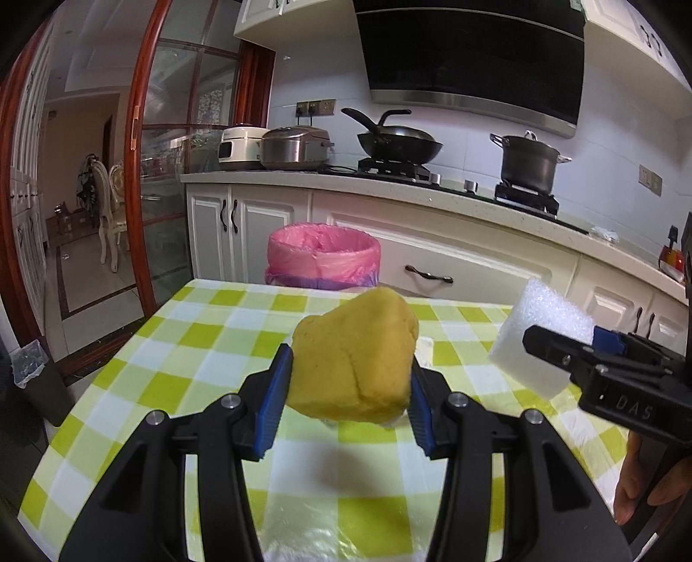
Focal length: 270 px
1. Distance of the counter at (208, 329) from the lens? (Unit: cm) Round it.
35
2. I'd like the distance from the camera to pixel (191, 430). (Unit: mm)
63
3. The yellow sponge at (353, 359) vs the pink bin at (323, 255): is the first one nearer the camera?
yes
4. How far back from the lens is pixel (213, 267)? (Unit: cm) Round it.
112
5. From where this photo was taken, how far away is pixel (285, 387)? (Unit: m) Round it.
0.10
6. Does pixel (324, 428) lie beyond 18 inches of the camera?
no
